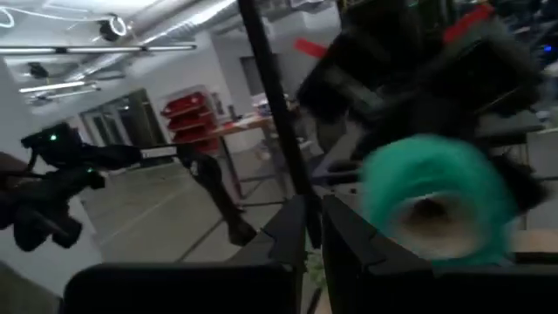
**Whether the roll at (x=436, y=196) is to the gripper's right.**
Yes

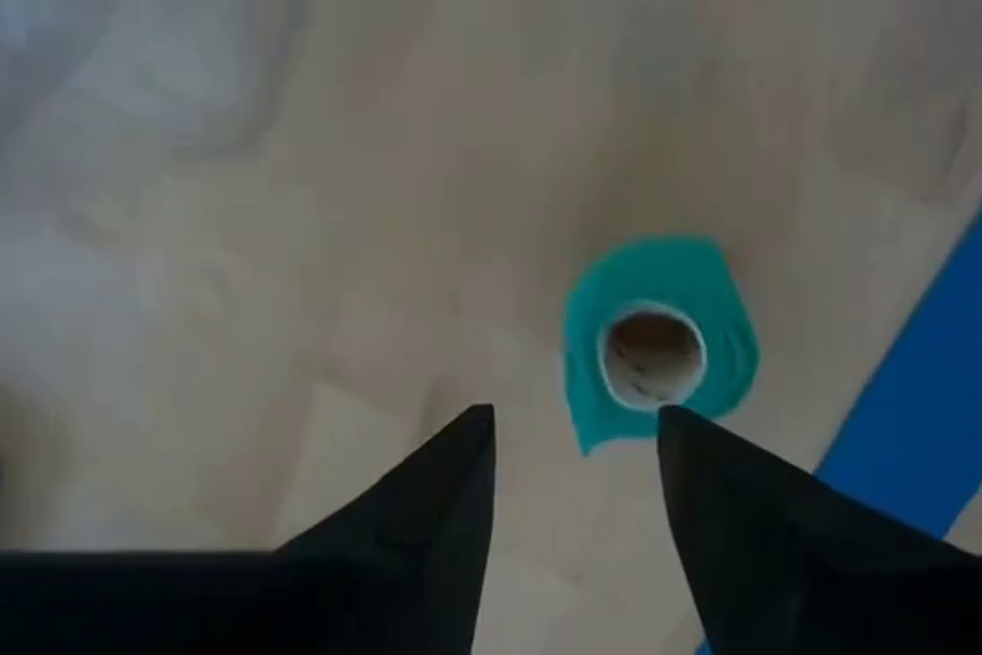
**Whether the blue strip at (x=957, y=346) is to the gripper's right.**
Yes

